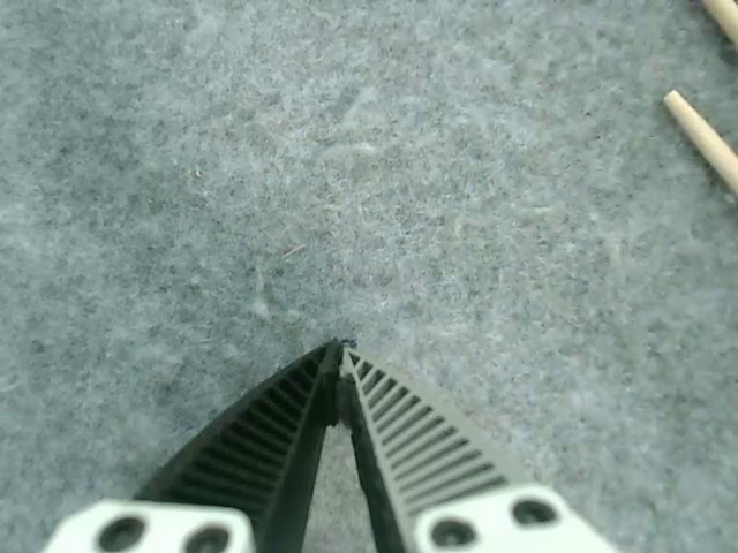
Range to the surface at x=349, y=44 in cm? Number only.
14.5
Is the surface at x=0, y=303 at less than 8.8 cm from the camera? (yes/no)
No.
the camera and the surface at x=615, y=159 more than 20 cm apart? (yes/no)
No.
